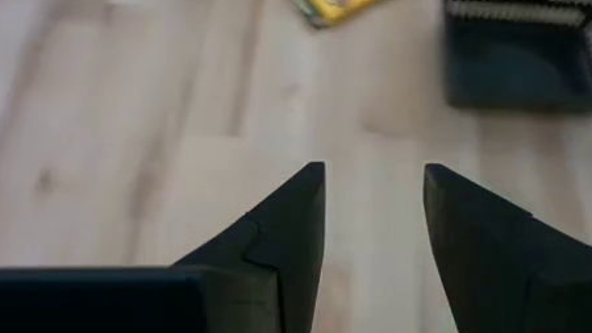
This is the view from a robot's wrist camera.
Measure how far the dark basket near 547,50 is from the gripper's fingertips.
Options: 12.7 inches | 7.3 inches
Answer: 12.7 inches
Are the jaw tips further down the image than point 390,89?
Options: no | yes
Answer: yes
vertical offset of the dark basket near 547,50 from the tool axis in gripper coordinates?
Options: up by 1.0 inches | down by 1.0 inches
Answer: down by 1.0 inches
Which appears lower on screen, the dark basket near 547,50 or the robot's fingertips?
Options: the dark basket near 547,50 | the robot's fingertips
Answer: the robot's fingertips
